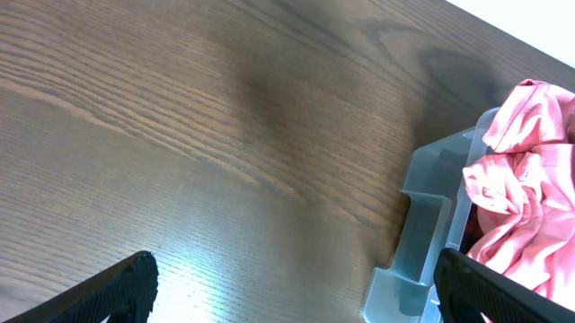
1. How far off is the pink garment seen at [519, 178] from the hand's fingertips? Roughly is fine.
Roughly 258 mm
2. to point at the container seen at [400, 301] how must the gripper move in left right and up down
Roughly is fine.
121 mm right and 202 mm down
3. Still short of the container after the jaws advance 100 mm straight ahead? Yes or no?
Yes
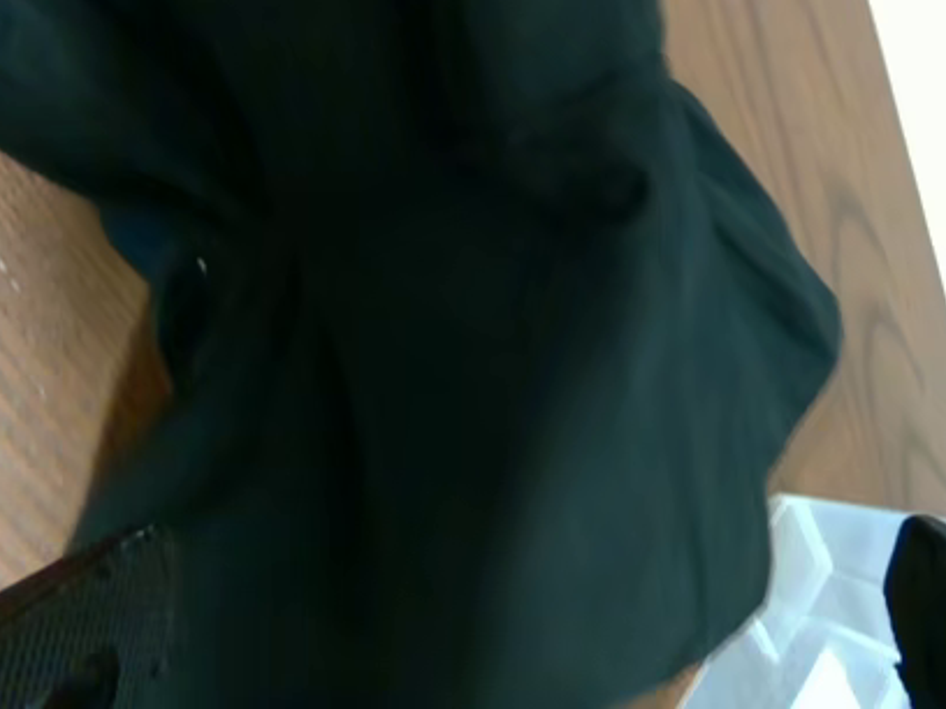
4. How far off is the black garment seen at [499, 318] from the hand's fingertips? Roughly is fine.
Roughly 84 mm
